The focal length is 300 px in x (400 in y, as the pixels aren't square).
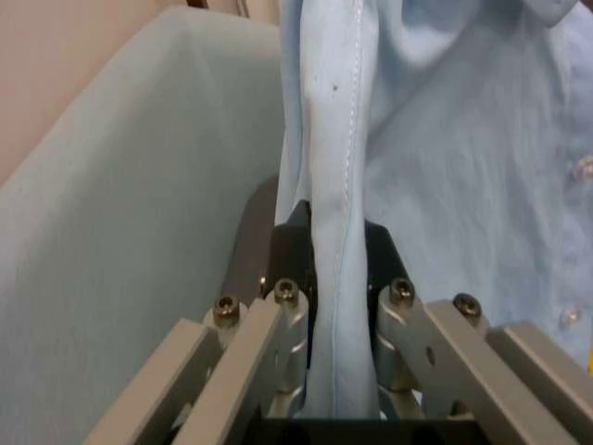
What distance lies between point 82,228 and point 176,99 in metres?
0.274

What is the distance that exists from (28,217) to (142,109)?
0.231m

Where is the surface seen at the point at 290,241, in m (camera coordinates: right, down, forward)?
(-0.002, 0.005, 0.117)

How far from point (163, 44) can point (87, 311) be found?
411mm

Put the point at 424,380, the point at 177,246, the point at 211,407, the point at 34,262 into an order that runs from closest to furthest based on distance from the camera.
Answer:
the point at 211,407 → the point at 424,380 → the point at 34,262 → the point at 177,246

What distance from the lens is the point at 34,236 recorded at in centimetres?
39.9

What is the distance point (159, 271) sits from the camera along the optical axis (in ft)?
1.893

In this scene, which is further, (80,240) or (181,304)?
(181,304)

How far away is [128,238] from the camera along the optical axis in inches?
20.40

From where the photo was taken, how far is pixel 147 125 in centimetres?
56.1

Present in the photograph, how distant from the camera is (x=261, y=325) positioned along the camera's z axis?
0.080m

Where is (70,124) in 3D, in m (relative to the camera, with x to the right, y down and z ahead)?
(-0.357, -0.119, 0.473)

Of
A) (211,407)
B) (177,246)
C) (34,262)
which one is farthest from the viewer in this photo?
(177,246)

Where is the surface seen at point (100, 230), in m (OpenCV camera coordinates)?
(-0.309, 0.007, 0.473)

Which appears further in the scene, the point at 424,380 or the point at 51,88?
the point at 51,88

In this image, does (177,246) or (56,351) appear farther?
(177,246)

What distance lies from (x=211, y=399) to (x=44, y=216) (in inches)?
19.07

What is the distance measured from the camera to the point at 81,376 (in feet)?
1.446

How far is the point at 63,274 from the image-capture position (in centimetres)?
42.3

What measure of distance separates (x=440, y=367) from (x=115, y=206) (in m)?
0.540

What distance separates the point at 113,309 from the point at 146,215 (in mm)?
134

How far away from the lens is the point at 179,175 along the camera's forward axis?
24.46 inches

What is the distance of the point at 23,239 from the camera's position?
15.38 inches
